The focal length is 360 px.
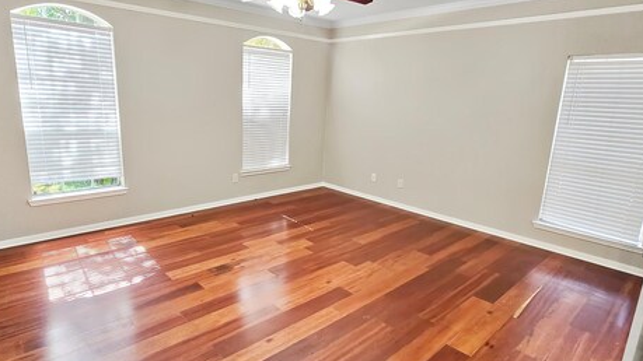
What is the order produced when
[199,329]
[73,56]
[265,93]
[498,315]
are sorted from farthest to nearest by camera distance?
[265,93], [73,56], [498,315], [199,329]

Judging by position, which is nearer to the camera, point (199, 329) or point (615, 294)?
point (199, 329)

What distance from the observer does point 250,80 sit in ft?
16.0

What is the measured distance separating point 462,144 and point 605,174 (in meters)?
1.38

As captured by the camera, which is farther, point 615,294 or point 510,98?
point 510,98

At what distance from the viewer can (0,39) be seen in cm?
292

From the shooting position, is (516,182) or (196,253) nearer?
(196,253)

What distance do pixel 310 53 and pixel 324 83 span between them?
538mm

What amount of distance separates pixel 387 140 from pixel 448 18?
1700mm

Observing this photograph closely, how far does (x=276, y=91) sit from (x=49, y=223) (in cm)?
327

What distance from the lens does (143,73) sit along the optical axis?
3.84m

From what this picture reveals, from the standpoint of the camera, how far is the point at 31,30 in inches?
121

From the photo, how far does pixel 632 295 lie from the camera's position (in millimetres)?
3191

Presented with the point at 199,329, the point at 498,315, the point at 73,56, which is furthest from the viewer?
the point at 73,56

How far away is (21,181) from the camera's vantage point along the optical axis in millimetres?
3220

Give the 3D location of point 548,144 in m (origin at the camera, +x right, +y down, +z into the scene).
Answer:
(2.33, -0.37, 3.92)

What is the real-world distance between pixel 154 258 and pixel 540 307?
3263mm

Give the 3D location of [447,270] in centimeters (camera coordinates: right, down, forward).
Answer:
(114, 83, 340)

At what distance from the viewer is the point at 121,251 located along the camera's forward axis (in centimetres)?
333

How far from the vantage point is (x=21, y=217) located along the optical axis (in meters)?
3.27

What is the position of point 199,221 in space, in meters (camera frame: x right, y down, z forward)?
(-1.48, 0.50, 4.22)

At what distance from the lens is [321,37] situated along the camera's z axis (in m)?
5.62

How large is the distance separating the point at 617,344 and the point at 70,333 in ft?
11.7
